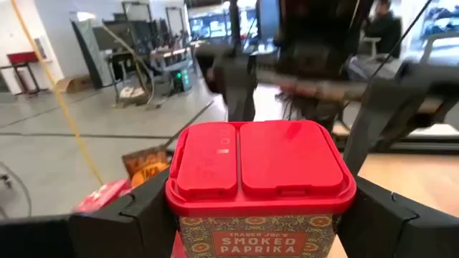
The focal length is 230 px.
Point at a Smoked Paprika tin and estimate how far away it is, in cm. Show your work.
Position in the image: (260, 178)
Opposite edges: (165, 189), (355, 189)
Size in pixels = 355 − 165 = 190 px
Actual size ≈ 6.3 cm
Distance from the camera = focal length × actual size / size in pixels = 230 × 6.3 / 190 = 7.6 cm
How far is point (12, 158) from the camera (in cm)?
274.6
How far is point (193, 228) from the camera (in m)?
0.080
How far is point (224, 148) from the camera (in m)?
0.091
